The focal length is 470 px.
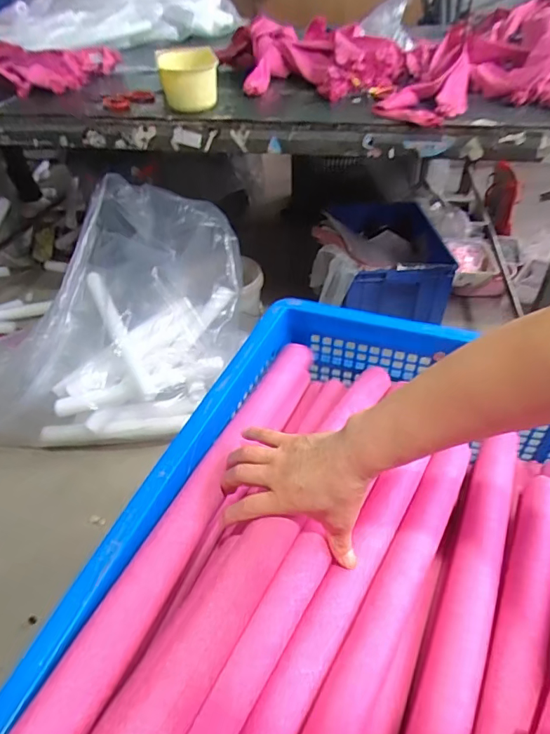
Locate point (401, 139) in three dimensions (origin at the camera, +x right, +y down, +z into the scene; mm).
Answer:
(268, -480, 1002)

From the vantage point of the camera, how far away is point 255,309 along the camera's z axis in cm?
145.1

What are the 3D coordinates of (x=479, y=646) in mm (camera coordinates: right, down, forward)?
(176, 241, 408)

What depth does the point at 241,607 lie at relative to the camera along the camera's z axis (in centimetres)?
38.1

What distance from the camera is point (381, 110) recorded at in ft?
3.47

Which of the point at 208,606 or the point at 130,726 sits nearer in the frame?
the point at 130,726

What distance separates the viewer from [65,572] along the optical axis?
0.97m

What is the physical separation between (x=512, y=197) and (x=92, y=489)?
2000mm

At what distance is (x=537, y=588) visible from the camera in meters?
0.44

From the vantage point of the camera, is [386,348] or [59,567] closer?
[386,348]

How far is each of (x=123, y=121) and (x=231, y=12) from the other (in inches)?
43.79

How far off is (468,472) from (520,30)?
1.23m

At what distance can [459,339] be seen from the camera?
0.61m

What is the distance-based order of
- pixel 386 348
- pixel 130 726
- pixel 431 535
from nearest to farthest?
pixel 130 726
pixel 431 535
pixel 386 348

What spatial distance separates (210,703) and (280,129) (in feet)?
3.40

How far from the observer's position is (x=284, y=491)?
17.02 inches

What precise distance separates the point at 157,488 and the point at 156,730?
0.627 feet

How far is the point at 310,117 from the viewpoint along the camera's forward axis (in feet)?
4.23

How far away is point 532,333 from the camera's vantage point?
31.7cm

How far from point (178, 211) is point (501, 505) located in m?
1.05

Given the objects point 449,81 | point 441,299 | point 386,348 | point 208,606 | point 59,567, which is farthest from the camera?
point 441,299

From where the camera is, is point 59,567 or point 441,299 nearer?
point 59,567

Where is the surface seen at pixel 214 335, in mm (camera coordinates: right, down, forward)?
(-151, -80, 1180)
